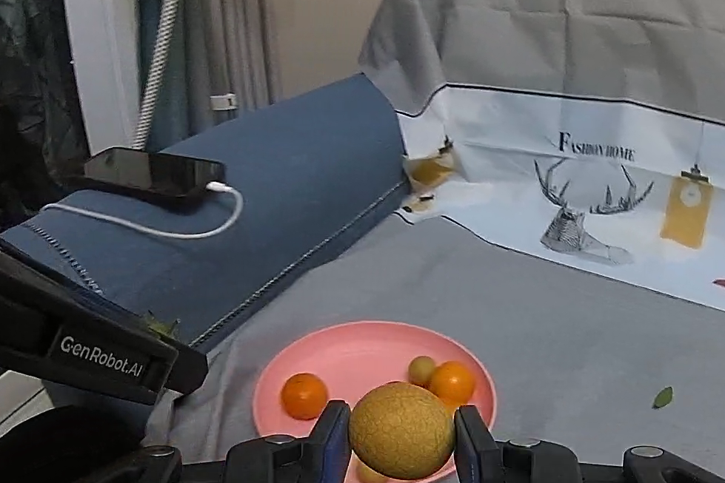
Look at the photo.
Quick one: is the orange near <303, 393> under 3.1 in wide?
yes
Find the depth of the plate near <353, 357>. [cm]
Its depth is about 51.3 cm.
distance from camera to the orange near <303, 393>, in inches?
It's roughly 17.4 in from the lens.
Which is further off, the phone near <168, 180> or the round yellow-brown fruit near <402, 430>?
That's the phone.
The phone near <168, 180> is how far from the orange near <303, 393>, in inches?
Estimated: 9.2 in.
